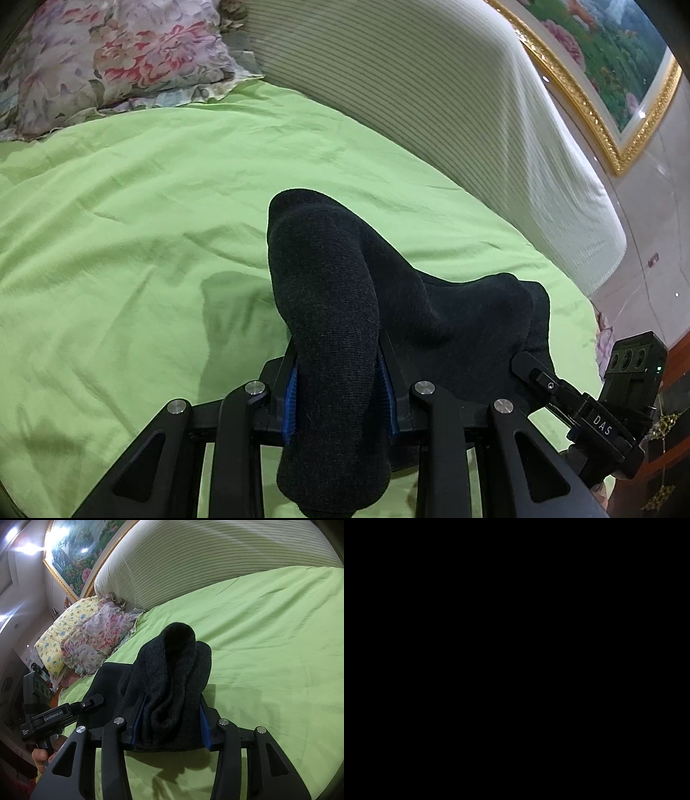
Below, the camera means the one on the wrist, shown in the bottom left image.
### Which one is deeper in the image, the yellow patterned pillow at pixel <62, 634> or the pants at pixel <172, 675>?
yellow patterned pillow

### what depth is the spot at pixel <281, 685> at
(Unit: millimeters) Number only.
117

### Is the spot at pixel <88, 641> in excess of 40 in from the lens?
no

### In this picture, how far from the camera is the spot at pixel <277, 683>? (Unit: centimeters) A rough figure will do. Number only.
12

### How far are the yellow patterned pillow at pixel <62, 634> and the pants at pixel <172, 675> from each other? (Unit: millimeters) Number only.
675

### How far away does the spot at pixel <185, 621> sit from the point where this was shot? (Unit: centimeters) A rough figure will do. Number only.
31

